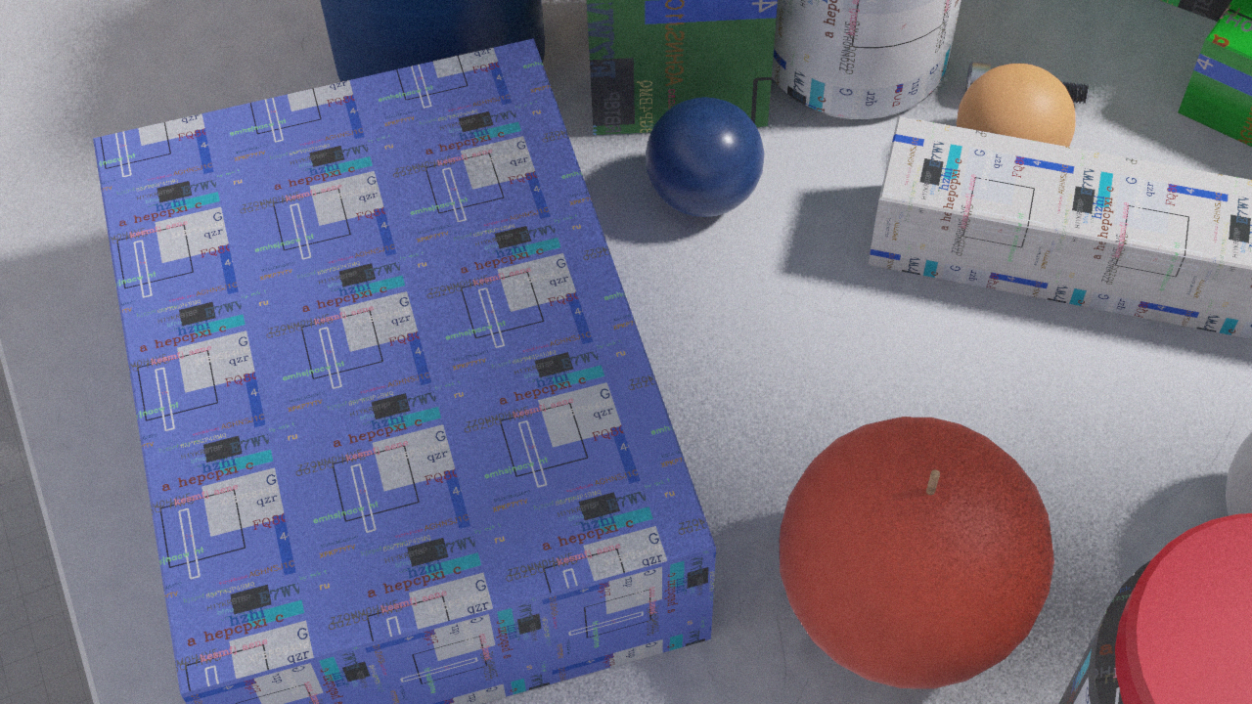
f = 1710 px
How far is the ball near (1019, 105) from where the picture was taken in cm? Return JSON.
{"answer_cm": 61.0}

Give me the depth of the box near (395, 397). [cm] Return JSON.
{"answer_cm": 51.8}

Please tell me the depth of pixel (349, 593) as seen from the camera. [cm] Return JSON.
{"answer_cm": 48.3}

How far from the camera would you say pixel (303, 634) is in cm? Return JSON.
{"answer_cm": 47.6}

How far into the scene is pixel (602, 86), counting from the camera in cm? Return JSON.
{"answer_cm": 63.6}

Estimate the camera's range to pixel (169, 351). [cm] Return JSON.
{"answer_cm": 52.9}

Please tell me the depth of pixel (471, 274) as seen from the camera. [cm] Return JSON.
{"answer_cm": 54.3}

